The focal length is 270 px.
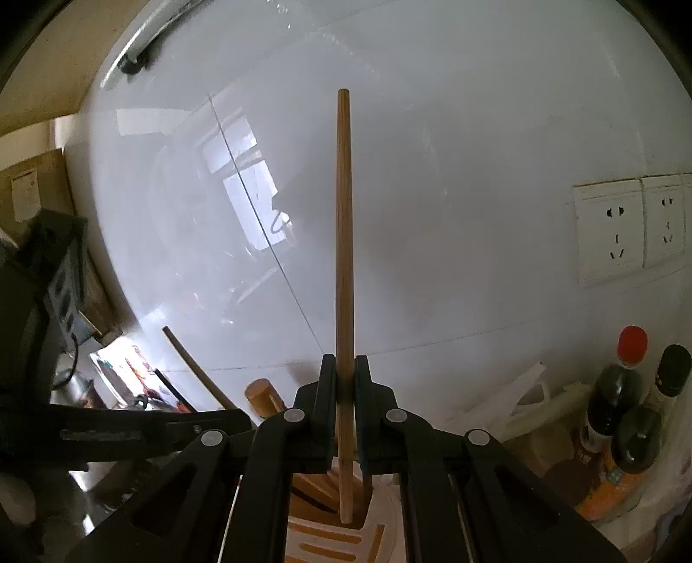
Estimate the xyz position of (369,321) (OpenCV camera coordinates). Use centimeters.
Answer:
(2.0, 2.2, 23.2)

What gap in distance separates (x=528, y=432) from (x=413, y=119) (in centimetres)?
29.5

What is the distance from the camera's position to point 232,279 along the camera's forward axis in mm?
256

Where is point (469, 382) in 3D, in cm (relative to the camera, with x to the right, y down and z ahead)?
(11.8, 8.4, 23.0)

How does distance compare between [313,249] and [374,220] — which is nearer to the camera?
[374,220]

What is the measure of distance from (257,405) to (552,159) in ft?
1.103

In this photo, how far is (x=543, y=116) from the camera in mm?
116

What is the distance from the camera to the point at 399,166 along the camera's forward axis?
0.550 ft

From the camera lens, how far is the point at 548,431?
0.186m

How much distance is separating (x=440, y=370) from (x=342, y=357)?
0.166m

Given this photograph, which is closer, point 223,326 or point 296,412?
point 296,412

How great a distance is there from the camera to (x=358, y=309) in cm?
23.0

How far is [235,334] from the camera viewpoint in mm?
294

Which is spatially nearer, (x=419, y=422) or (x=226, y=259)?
(x=419, y=422)

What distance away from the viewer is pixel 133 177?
0.755 feet

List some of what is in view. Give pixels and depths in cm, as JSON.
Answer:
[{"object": "long slender wooden handle", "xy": [343, 242], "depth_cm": 9.9}, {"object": "plastic bag", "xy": [519, 402], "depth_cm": 20.3}]

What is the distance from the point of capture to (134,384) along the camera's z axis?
1.823 feet

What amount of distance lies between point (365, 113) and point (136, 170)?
28.0cm
